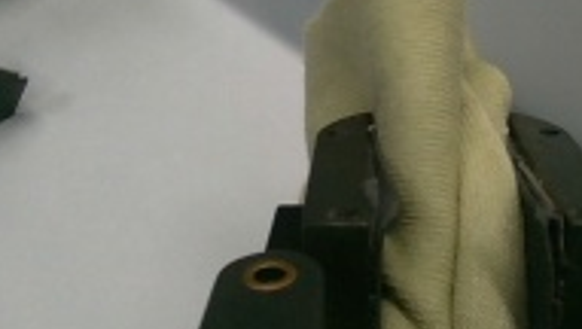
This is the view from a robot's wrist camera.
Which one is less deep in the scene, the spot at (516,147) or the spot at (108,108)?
spot at (516,147)
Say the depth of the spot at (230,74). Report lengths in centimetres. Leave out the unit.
26.6
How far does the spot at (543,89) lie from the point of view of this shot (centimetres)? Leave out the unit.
19.6
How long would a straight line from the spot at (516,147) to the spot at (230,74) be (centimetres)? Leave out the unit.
18.6
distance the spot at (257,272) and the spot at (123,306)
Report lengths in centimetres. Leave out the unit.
15.5
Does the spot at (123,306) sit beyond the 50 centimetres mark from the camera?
no
